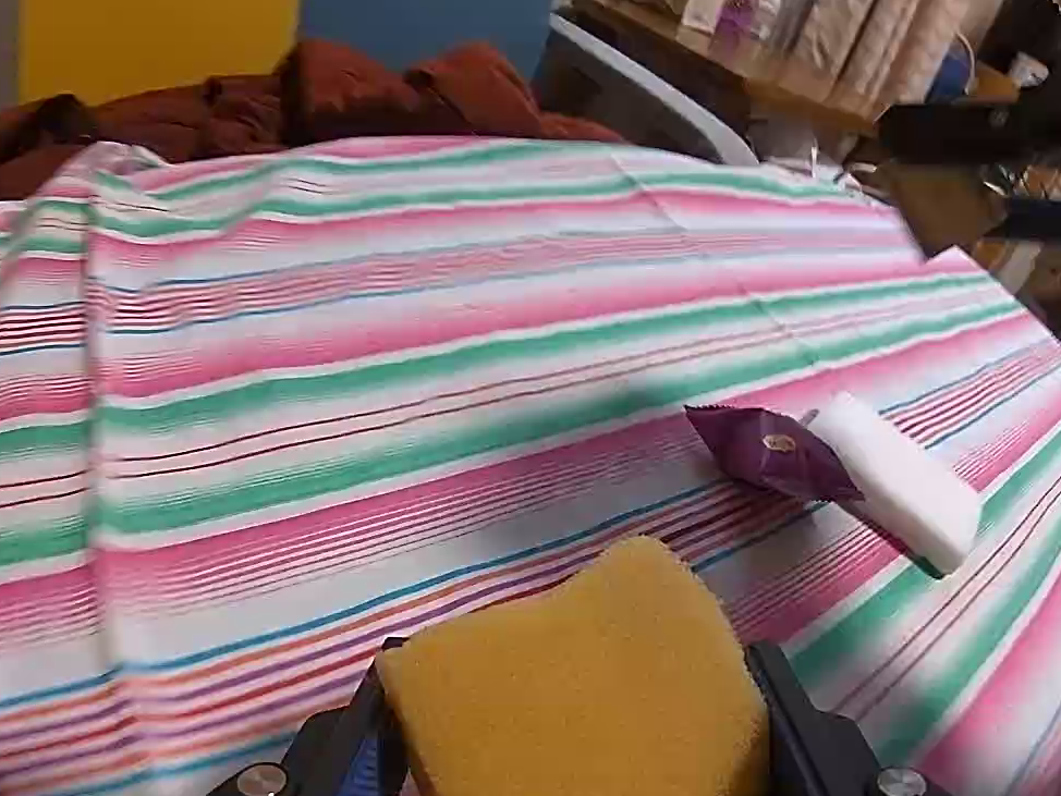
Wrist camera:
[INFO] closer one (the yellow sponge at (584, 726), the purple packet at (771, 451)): yellow sponge
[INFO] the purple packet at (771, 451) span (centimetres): 7
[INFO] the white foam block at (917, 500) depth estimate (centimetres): 28
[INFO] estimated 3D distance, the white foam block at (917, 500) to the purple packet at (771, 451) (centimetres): 9
